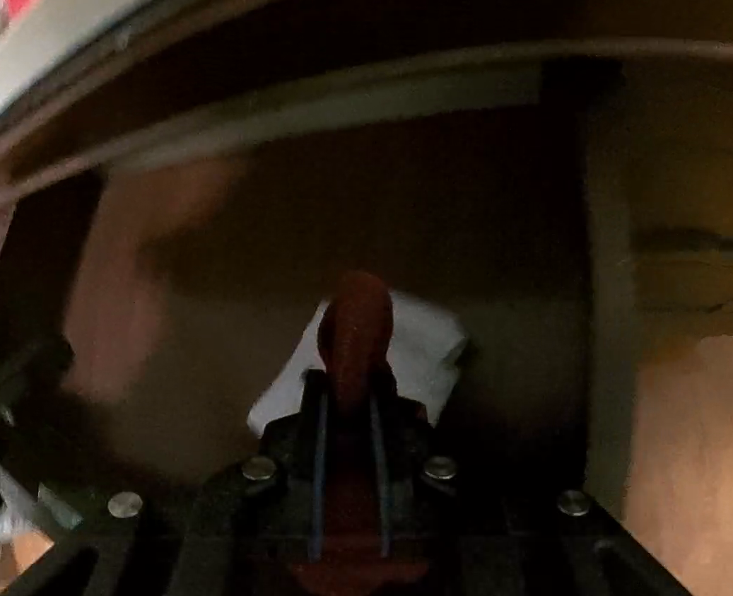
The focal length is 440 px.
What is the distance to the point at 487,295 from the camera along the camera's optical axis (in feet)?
0.704

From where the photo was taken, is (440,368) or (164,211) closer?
(440,368)

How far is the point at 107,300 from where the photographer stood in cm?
33.5

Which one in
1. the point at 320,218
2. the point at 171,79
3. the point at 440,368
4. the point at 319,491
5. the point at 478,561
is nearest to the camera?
the point at 478,561

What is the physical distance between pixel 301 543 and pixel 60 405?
1.242ft

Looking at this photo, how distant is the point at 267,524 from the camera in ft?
0.232

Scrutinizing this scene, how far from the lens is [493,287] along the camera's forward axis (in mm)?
214

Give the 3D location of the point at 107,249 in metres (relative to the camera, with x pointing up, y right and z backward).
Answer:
(0.043, -0.244, -0.356)

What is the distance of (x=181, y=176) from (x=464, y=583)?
36.7 cm

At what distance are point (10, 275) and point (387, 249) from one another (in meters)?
0.333

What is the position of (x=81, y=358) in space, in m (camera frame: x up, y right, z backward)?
(-0.058, -0.255, -0.328)

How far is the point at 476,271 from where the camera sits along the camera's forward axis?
220 mm

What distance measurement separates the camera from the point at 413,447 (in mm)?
91

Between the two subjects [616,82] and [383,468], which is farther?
[616,82]

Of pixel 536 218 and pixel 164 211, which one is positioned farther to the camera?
pixel 164 211

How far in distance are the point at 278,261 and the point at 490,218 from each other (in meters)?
0.134

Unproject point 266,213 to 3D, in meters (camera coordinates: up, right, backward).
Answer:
(0.058, -0.069, -0.289)

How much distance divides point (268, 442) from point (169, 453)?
21.4 cm

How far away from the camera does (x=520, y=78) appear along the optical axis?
0.702 ft

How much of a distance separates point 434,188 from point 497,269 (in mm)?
63

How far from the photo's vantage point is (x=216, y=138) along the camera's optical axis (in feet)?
1.038

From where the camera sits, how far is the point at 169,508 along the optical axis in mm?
71

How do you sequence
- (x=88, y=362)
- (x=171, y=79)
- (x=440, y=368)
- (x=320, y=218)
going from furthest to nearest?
(x=88, y=362), (x=320, y=218), (x=440, y=368), (x=171, y=79)
